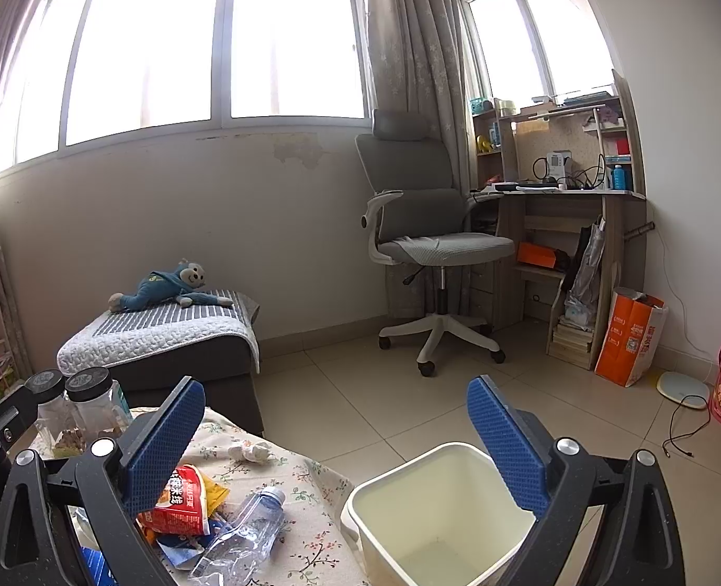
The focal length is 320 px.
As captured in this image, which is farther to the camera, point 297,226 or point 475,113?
point 475,113

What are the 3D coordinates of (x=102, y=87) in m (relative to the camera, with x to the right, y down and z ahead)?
(-1.140, -0.936, 0.868)

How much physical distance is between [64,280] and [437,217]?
171.7 centimetres

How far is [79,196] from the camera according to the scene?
3.037 ft

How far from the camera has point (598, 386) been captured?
0.938 m

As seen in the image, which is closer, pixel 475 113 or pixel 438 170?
pixel 438 170

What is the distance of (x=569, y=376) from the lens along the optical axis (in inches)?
41.07

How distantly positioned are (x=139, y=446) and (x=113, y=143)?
148.1 cm

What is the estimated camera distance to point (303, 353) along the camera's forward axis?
1487mm

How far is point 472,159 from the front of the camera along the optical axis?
163.4 cm

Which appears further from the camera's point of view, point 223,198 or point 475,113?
point 475,113

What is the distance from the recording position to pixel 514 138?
1.600m

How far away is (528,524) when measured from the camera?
1.098ft

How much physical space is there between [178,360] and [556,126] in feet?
6.315

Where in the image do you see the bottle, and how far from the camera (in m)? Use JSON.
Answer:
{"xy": [239, 540], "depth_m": 0.254}

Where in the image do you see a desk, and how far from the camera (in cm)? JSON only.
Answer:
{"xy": [561, 240], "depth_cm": 140.5}

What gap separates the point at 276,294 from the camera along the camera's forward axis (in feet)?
4.683

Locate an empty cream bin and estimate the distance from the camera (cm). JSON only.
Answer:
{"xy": [440, 528], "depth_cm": 48.4}

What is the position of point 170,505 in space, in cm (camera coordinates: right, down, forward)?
(-22.0, 25.4, 27.2)

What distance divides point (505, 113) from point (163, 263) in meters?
1.898
